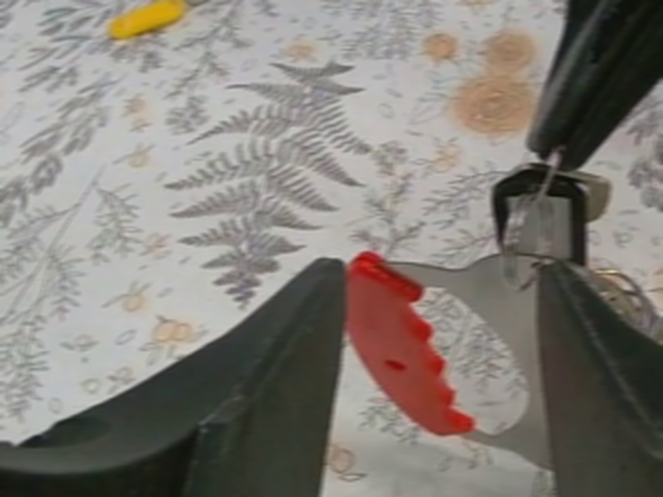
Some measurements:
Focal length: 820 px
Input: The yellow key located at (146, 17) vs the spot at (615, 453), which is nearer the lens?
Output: The spot at (615, 453).
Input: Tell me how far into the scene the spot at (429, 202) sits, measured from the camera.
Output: 15.3 inches.
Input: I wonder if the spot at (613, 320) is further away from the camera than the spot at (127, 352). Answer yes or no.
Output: No.
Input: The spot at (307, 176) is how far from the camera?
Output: 16.3 inches.
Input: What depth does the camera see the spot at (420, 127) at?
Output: 16.4 inches.
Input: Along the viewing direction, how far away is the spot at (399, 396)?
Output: 10.7 inches.
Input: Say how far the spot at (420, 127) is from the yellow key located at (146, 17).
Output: 7.7 inches.
